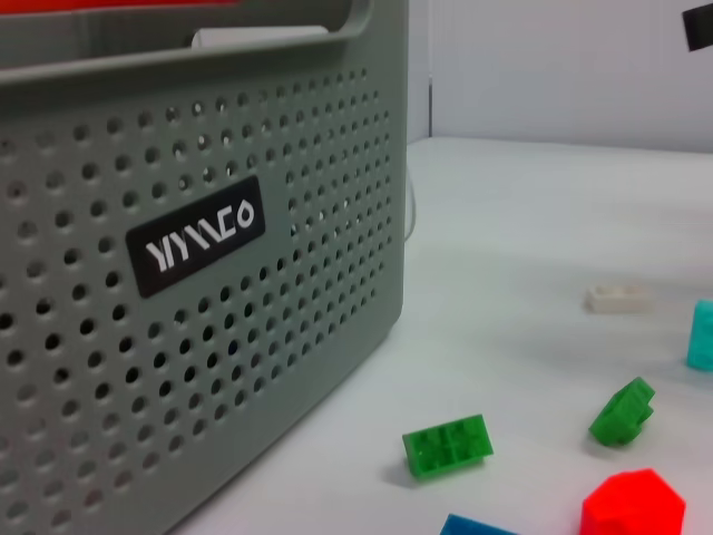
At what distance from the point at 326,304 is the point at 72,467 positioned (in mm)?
123

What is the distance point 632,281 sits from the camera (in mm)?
424

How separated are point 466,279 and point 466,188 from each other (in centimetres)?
22.2

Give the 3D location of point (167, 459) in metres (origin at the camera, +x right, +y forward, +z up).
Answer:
(-0.058, 0.218, -0.060)

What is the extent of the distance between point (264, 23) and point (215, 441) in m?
0.259

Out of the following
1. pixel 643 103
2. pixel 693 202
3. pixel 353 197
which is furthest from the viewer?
pixel 643 103

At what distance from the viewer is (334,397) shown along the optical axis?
0.314m

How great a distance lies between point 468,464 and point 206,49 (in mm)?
178

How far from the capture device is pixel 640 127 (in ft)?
2.551

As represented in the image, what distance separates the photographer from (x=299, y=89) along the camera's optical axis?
0.811 ft

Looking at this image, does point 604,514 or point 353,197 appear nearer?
point 604,514

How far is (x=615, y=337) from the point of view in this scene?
358mm

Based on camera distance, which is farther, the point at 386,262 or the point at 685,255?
the point at 685,255

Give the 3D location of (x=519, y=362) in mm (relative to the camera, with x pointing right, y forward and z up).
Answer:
(84, 338, -45)

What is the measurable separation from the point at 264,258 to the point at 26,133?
3.85 inches

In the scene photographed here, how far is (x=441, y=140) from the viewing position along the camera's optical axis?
33.86 inches

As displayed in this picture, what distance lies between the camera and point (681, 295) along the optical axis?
402mm

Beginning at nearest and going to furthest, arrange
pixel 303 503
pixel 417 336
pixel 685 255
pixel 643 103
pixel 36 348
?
1. pixel 36 348
2. pixel 303 503
3. pixel 417 336
4. pixel 685 255
5. pixel 643 103

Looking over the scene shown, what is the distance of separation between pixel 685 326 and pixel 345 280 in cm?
19.6

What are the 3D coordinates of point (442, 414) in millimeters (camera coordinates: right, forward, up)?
(41, 299, -63)

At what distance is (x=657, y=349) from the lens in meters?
0.345

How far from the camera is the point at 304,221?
26.3 centimetres

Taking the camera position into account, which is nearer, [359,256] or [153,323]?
[153,323]
